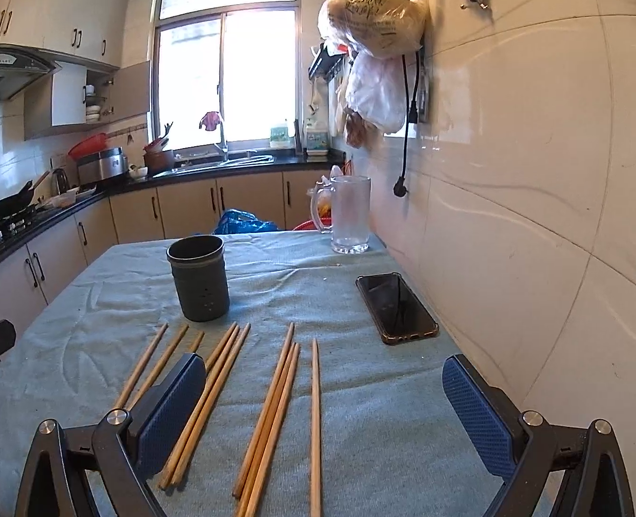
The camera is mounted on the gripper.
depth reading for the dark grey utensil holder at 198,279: 13.8 inches
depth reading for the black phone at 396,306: 15.6 inches
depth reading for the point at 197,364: 4.0 inches
